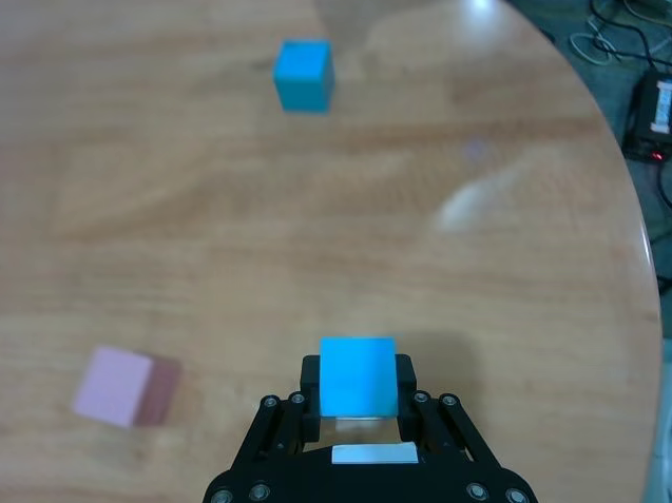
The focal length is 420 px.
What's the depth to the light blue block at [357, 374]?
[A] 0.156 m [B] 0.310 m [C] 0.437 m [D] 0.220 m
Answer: A
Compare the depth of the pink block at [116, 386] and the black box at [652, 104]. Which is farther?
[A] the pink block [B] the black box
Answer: B
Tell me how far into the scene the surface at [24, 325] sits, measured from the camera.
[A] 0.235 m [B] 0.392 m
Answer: A
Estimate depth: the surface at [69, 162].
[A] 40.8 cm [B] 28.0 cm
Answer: B
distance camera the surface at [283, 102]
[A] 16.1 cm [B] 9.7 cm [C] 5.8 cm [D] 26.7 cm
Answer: D
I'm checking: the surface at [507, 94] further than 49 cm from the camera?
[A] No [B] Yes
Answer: A
